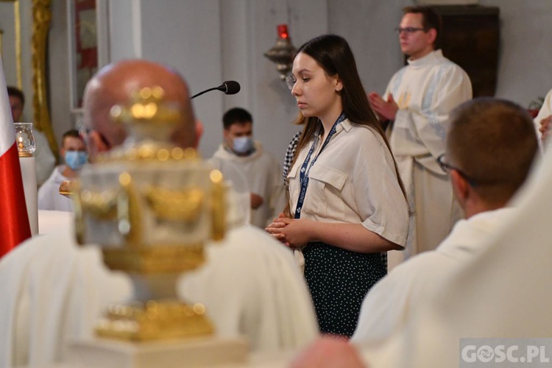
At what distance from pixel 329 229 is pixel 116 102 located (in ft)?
10.1

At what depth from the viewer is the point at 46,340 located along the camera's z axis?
2.52 metres

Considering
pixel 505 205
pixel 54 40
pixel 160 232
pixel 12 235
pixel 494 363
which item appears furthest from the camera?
pixel 54 40

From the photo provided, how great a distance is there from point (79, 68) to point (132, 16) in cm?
220

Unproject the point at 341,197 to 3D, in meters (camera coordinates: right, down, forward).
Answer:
(0.26, 0.05, 5.69)

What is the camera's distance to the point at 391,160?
5729mm

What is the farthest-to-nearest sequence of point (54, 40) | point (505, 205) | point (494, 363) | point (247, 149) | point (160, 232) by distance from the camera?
point (54, 40) > point (247, 149) > point (505, 205) > point (494, 363) > point (160, 232)

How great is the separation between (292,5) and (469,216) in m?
10.0

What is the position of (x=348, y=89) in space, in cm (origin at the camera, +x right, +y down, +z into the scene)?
(30, -39, 579)

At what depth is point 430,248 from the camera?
10743 millimetres

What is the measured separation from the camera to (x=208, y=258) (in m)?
2.35

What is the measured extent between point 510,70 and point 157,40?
315 cm

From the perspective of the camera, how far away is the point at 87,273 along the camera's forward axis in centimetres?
250

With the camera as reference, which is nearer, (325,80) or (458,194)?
(458,194)

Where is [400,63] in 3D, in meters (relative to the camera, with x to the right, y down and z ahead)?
(1.15, -1.12, 13.16)

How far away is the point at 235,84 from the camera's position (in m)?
5.54

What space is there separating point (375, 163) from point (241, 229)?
114 inches

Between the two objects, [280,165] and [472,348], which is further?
[280,165]

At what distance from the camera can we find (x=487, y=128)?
334 cm

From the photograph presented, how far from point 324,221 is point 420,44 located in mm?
5067

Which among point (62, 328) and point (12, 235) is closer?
point (62, 328)

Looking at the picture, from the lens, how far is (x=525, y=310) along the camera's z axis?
5.57 feet

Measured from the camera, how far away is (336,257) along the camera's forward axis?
18.5 feet
